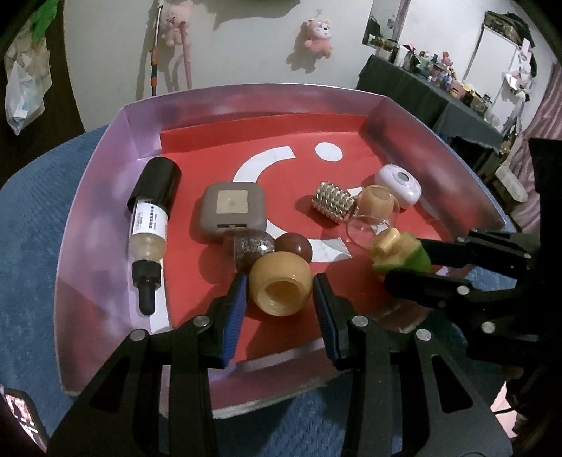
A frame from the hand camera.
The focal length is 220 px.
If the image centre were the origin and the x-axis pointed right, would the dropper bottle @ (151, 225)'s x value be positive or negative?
negative
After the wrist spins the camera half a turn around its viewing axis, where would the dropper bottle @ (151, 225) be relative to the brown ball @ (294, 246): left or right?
right
